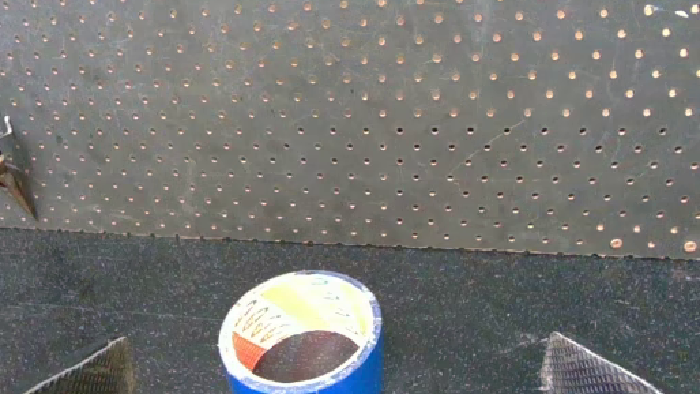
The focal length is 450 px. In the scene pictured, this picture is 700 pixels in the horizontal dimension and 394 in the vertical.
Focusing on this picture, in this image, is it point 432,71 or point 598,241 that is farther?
point 598,241

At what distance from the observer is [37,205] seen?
426mm

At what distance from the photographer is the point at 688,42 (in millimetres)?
286

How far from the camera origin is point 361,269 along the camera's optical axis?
36.2cm

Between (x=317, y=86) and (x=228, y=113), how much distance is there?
3.08 inches

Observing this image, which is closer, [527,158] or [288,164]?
[527,158]

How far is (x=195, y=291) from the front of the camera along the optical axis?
13.74 inches

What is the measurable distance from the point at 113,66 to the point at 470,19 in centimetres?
27.5

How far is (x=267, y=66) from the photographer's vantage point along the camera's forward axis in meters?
0.34

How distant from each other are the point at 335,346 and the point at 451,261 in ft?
0.41

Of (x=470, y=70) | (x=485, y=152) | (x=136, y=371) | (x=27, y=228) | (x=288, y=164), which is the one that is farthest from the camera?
(x=27, y=228)

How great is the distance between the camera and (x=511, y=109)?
32.0 cm

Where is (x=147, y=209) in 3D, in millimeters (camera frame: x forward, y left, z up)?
(407, 187, -11)

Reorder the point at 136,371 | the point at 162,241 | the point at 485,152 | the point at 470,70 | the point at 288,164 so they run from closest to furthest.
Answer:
the point at 136,371 → the point at 470,70 → the point at 485,152 → the point at 288,164 → the point at 162,241

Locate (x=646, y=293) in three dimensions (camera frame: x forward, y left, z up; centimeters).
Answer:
(31.9, -21.1, -6.9)

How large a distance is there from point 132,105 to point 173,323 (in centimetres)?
18.2

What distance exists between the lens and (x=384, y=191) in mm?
363

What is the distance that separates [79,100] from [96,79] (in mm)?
27

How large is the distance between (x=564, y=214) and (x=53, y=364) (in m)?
0.38

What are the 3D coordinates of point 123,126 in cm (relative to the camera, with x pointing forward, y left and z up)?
(37.5, 19.3, 6.0)

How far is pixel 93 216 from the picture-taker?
421 millimetres

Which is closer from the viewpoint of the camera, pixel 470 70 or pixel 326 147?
pixel 470 70

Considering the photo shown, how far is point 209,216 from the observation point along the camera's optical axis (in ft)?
1.31
